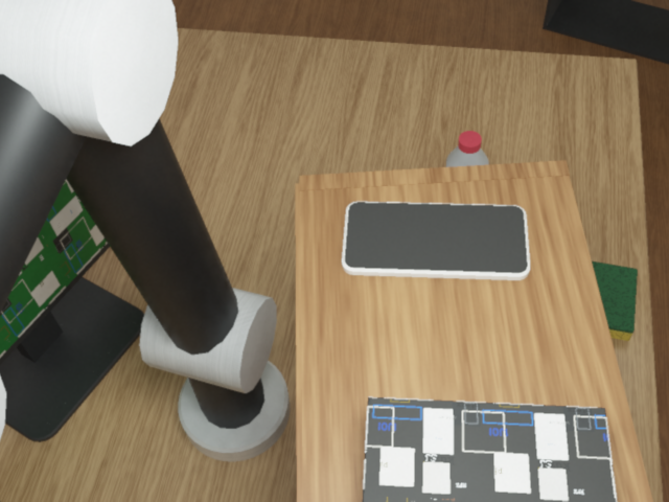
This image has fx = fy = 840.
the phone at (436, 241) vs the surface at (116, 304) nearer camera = phone at (436, 241)
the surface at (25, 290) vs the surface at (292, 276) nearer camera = surface at (25, 290)
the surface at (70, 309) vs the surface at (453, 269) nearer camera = surface at (453, 269)
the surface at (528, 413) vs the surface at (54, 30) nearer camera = surface at (54, 30)
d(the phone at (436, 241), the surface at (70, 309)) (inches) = 26.3
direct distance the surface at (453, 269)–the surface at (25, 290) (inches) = 23.4
